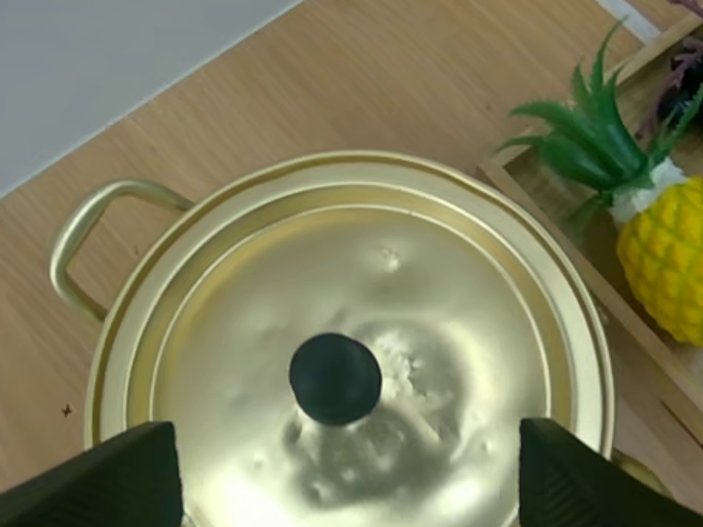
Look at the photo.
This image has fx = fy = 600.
<question>I'm wondering how far the black knob at (335, 378) is from the gold lid at (447, 315). A rough figure will do.</question>
<answer>Approximately 5 cm</answer>
<question>Which of the black knob at (335, 378) or the surface at (346, 128) is the shorter distance from the camera?</question>
<answer>The black knob at (335, 378)</answer>
<question>From this vantage point, how far off is the gold lid at (447, 315)? A rough figure will do.</question>
<answer>Approximately 20 cm</answer>
<question>Which is further off, the surface at (589, 513) or the surface at (181, 73)?</question>
<answer>The surface at (181, 73)</answer>
<question>Between the surface at (10, 208) and the surface at (376, 498), which is at greater depth?</question>
<answer>The surface at (10, 208)</answer>
